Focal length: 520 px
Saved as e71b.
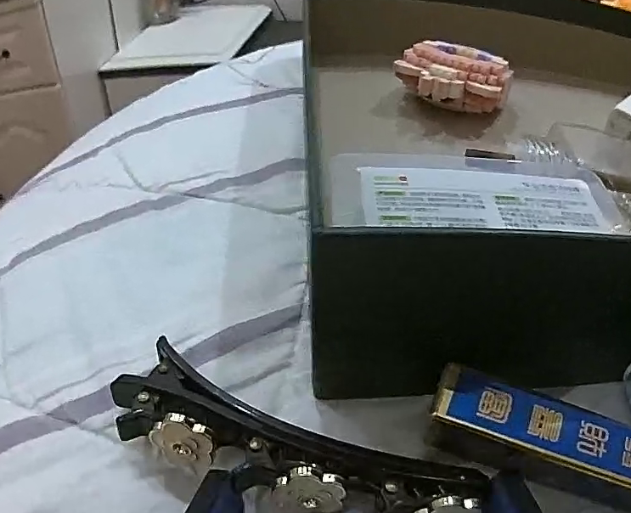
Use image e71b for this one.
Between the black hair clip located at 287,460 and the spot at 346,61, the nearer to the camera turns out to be the black hair clip located at 287,460.
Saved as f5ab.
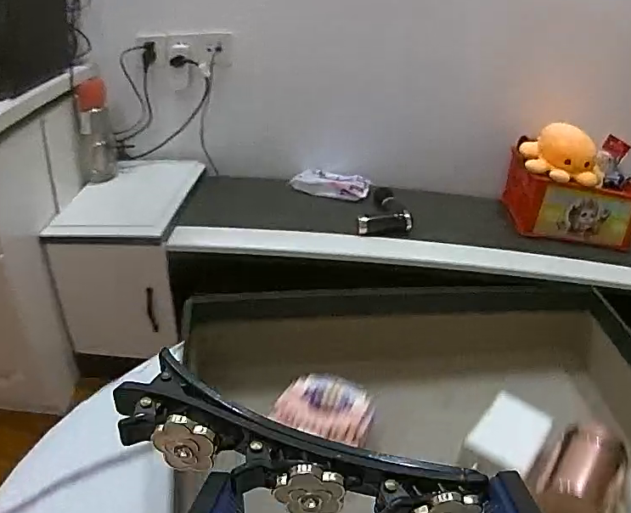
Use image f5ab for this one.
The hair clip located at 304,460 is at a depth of 11 cm.
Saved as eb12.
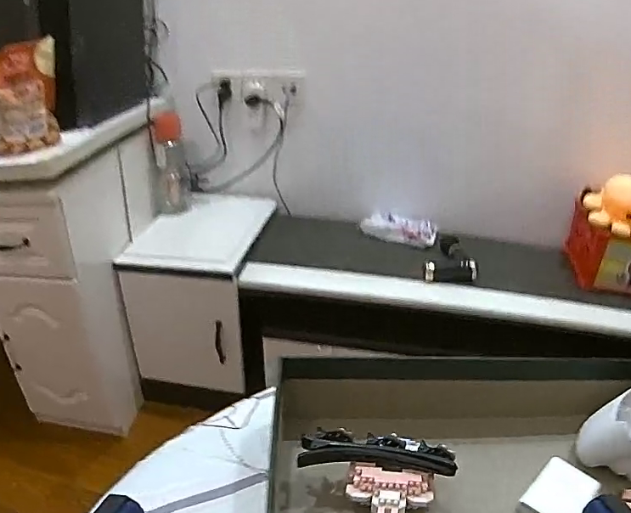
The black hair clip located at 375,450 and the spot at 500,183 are 116 cm apart.
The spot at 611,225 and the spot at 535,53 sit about 46 cm from each other.
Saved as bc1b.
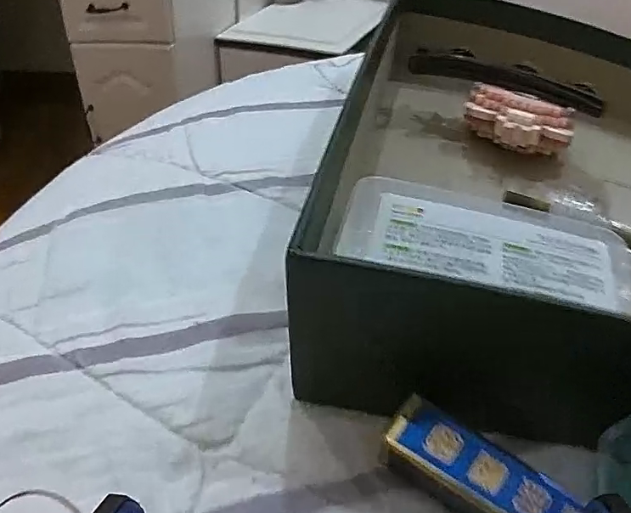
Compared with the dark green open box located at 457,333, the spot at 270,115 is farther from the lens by 14 cm.
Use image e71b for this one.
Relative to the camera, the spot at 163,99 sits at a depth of 26 cm.
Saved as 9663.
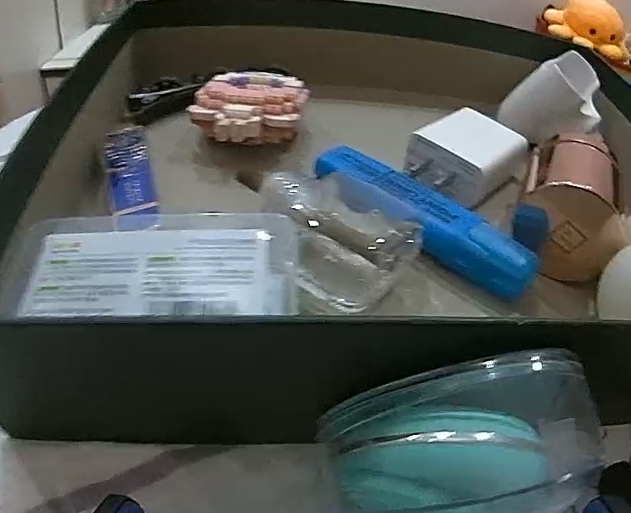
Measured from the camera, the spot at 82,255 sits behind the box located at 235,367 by 3 cm.
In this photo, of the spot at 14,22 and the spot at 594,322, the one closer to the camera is the spot at 594,322.
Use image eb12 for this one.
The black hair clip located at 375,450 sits 29 cm from the camera.
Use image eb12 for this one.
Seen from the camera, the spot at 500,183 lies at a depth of 131 cm.
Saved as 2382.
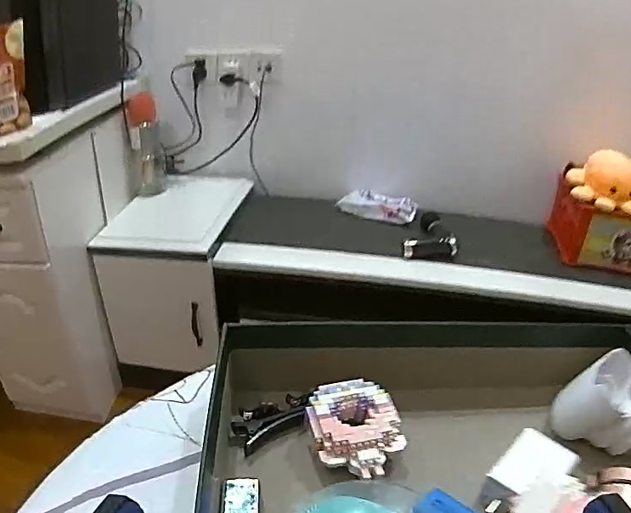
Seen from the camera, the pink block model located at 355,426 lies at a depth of 27 cm.
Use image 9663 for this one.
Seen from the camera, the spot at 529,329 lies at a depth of 11 cm.
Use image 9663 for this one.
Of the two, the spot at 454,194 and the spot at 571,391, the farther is the spot at 454,194.
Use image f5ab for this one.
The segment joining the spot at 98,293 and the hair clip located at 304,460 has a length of 114 cm.
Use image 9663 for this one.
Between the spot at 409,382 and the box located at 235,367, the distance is 4 cm.
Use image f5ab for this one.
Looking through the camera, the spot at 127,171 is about 132 cm away.
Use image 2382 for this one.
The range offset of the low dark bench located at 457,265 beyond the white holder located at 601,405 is 85 cm.
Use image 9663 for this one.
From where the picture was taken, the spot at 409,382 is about 11 cm away.
